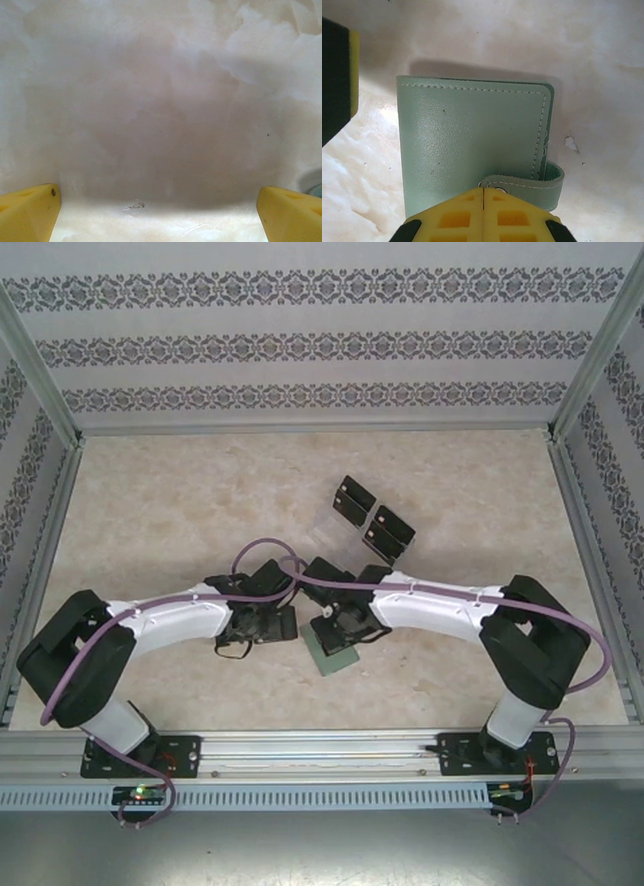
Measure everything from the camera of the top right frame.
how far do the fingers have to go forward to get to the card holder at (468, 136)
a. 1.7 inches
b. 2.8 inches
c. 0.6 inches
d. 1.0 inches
c. 0.6 inches
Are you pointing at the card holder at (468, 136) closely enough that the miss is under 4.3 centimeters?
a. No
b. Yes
b. Yes
